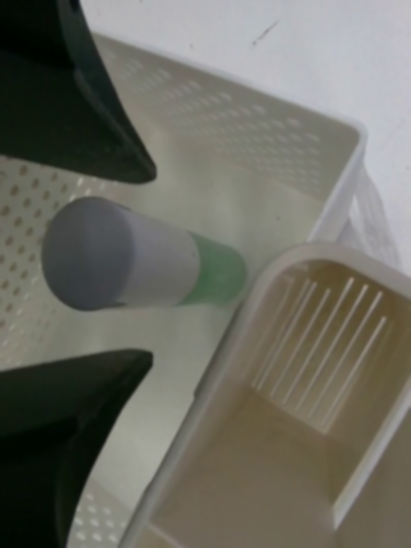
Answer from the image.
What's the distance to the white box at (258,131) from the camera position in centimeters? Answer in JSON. {"value_cm": 14.2}
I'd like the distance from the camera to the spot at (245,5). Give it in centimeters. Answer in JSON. {"value_cm": 21.9}
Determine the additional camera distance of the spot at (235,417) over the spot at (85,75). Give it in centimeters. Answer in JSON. {"value_cm": 5.2}
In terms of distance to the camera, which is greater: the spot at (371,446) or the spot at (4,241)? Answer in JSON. {"value": "spot at (4,241)"}
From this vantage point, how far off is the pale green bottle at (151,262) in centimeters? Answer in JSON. {"value_cm": 9.8}
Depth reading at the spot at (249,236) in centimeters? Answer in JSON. {"value_cm": 20.7}
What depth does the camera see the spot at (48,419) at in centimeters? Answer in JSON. {"value_cm": 7.5}
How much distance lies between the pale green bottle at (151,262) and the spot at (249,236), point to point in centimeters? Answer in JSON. {"value_cm": 11.6}
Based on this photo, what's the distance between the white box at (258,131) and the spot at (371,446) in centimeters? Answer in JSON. {"value_cm": 10.5}
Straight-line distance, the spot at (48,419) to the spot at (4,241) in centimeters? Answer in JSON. {"value_cm": 11.7}
